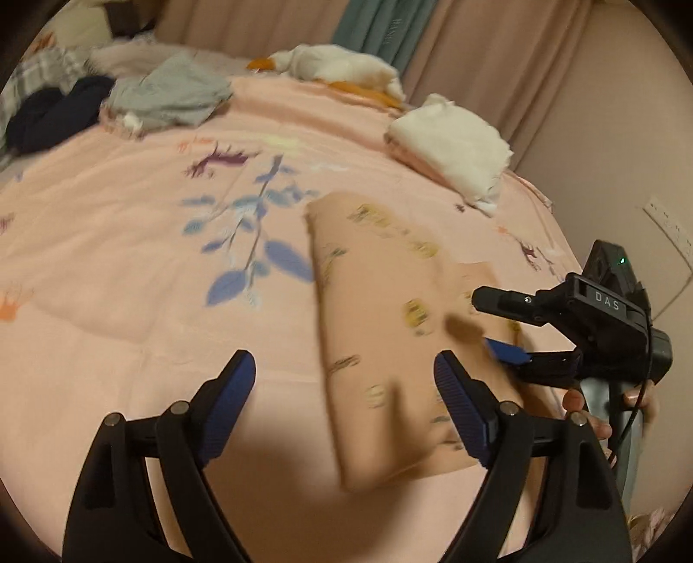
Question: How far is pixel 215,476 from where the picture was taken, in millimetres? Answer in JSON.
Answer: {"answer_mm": 96}

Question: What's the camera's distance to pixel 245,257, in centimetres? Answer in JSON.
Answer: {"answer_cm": 20.9}

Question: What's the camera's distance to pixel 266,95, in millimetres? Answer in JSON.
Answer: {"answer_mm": 465}

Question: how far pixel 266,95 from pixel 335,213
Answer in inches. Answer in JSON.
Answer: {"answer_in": 18.2}

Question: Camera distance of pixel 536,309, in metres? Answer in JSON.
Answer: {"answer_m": 0.135}

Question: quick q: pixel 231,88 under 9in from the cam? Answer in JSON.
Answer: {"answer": false}

